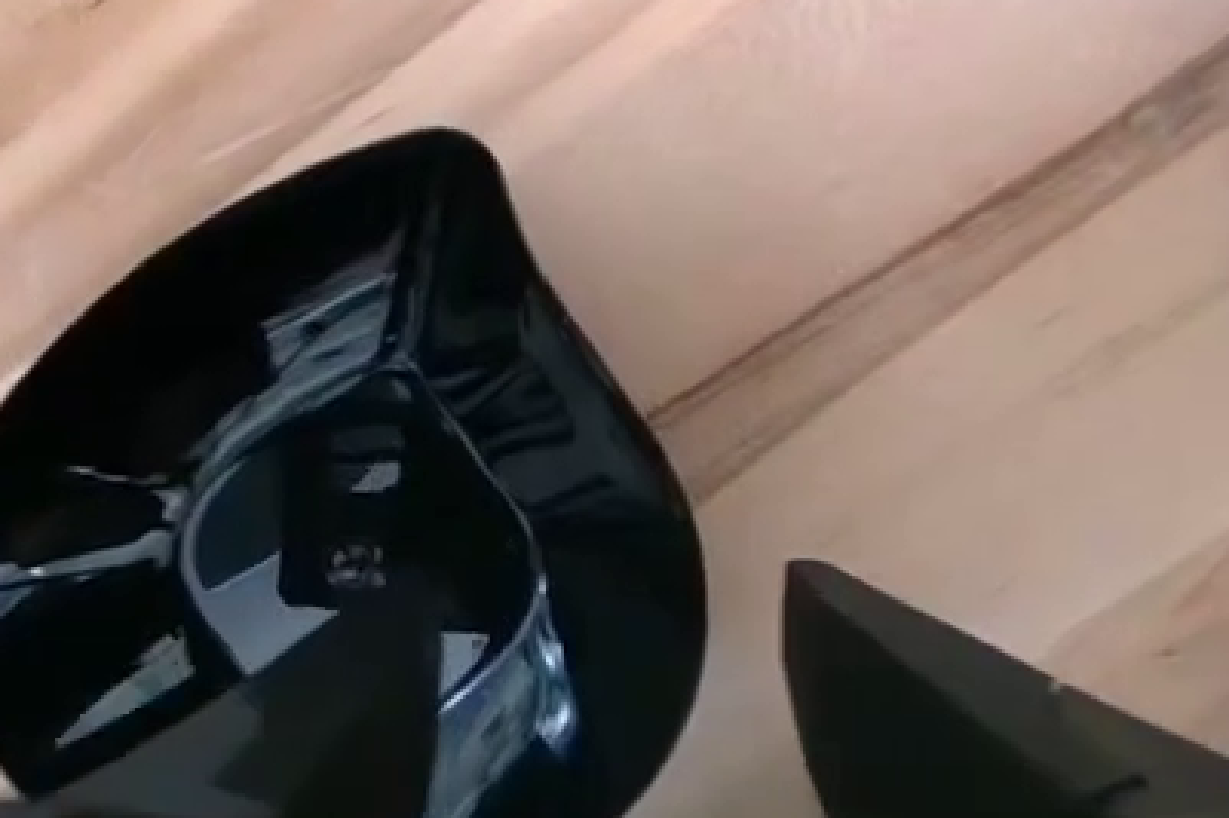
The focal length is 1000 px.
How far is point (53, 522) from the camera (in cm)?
11.9
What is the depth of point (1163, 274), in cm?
12.4
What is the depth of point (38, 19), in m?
0.132
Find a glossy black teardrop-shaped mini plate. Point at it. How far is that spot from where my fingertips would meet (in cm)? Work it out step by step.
Where the fingertips would meet: at (621, 615), depth ≈ 11.0 cm
Glossy black teardrop-shaped mini plate: at (320, 421), depth ≈ 12.3 cm
Ahead = object depth - fingertip depth = 12.3 - 11.0 = 1.3 cm
Right of the fingertips ≈ -3.6 cm
Down from the fingertips ≈ -2.2 cm
Straight-line distance = √(ahead² + right² + down²) = √(1.3² + (-3.6)² + (-2.2)²) = 4.4 cm
